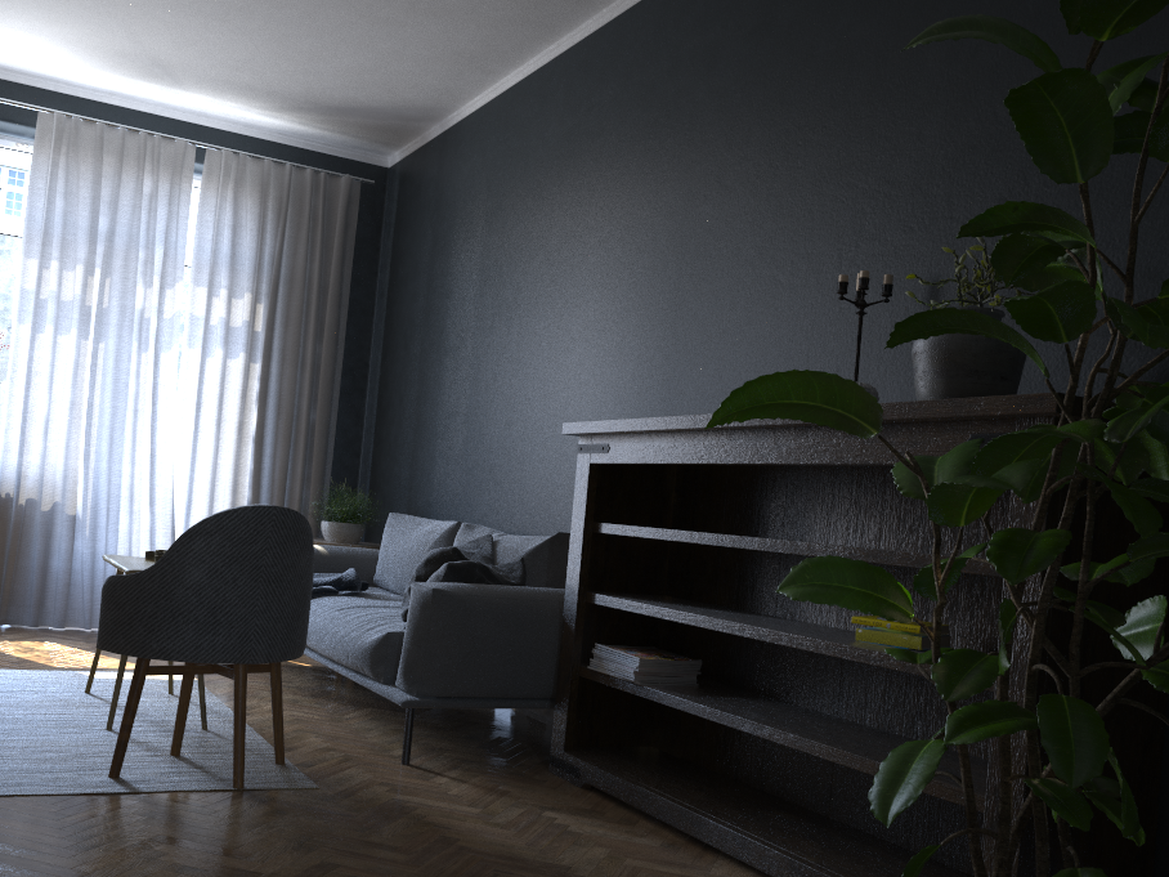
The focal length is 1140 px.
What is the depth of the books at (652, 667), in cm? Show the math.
Endpoints: (590, 661), (700, 665)
Physical size: about 34.9 cm
Size in the image = sqrt((700 - 590)^2 + (665 - 661)^2) = 110 px
Depth = focal length * physical size / size in the image = 1140 * 34.9 / 110 = 361.7 cm
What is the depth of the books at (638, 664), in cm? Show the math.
Endpoints: (594, 658), (700, 664)
Physical size: about 33.9 cm
Size in the image = sqrt((700 - 594)^2 + (664 - 658)^2) = 106 px
Depth = focal length * physical size / size in the image = 1140 * 33.9 / 106 = 364.6 cm
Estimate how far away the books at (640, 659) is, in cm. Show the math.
Endpoints: (592, 655), (700, 663)
Physical size: about 34.3 cm
Size in the image = sqrt((700 - 592)^2 + (663 - 655)^2) = 108 px
Depth = focal length * physical size / size in the image = 1140 * 34.3 / 108 = 362.1 cm
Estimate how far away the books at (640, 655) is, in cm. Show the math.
Endpoints: (592, 650), (700, 660)
Physical size: about 34.4 cm
Size in the image = sqrt((700 - 592)^2 + (660 - 650)^2) = 108 px
Depth = focal length * physical size / size in the image = 1140 * 34.4 / 108 = 363.1 cm
